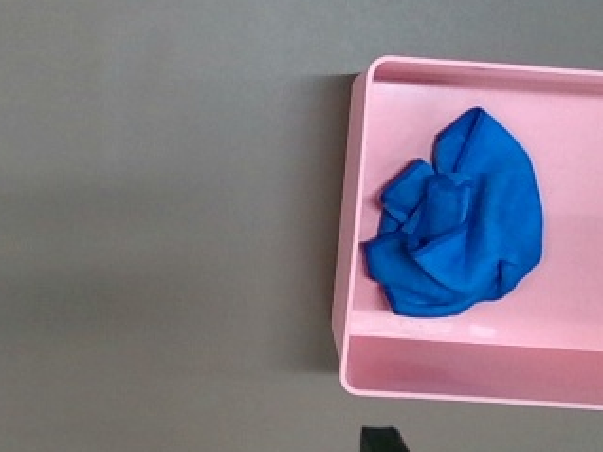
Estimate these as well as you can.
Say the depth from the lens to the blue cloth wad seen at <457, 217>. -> About 60.5 centimetres
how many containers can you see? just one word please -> one
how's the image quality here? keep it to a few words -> a bit soft and grainy
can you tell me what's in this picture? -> a crumpled blue cloth sits in a pink bin on a plain grey surface, with a small dark object poking in at the bottom edge.
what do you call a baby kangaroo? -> a baby kangaroo is called a joey.
